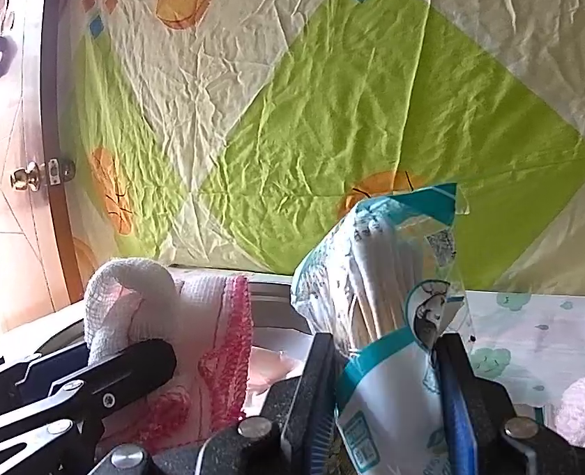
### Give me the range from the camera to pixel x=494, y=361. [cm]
32.3

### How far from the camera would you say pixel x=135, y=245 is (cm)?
79.6

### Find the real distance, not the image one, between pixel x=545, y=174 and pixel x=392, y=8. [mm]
247

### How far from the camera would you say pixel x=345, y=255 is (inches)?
4.6

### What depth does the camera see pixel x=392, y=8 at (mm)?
417

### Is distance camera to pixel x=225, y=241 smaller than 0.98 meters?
Yes

